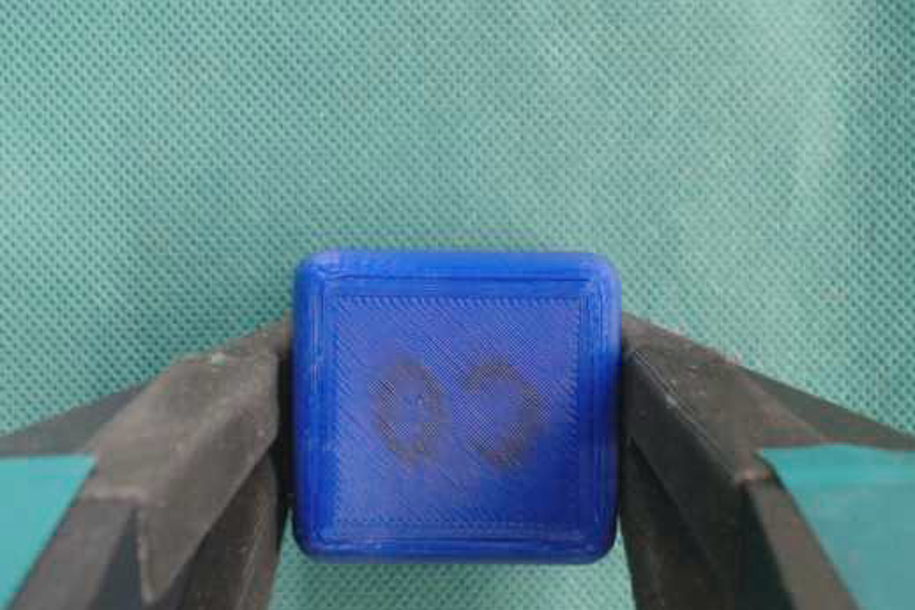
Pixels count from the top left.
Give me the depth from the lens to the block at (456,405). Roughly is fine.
Roughly 14 cm

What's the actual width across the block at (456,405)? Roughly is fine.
Roughly 4 cm

